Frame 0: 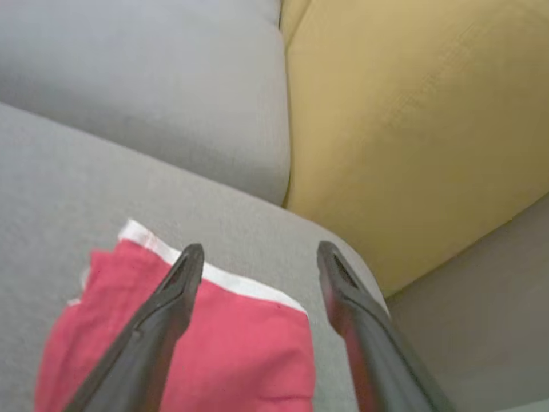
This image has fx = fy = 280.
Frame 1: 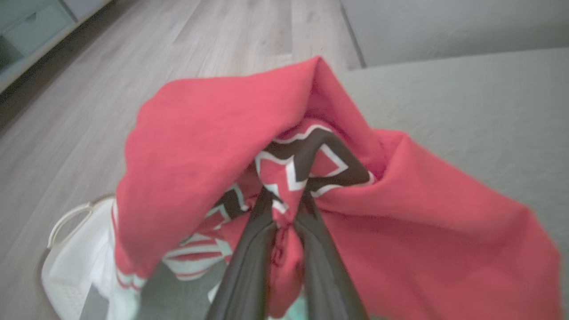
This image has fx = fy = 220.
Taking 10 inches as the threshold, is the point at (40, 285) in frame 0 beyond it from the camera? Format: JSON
{"result": false}
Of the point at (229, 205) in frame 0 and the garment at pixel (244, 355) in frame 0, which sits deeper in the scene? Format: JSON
{"result": "point at (229, 205) in frame 0"}
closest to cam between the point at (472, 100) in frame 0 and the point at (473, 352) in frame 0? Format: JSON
{"result": "point at (472, 100) in frame 0"}
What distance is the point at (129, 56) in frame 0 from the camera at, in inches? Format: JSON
{"result_in": 19.0}
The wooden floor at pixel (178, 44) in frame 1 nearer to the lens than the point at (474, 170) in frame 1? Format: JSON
{"result": false}
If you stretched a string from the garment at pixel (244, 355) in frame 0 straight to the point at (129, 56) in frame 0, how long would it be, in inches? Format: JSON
{"result_in": 20.4}
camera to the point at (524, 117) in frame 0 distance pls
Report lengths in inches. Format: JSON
{"result_in": 13.5}
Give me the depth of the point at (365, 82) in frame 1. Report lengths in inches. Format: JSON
{"result_in": 9.8}
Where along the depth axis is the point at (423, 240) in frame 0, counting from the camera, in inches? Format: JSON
{"result_in": 18.2}
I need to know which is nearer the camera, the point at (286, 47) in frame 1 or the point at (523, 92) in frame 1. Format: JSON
{"result": "point at (523, 92) in frame 1"}
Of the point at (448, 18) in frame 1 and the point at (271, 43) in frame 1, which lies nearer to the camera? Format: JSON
{"result": "point at (448, 18) in frame 1"}
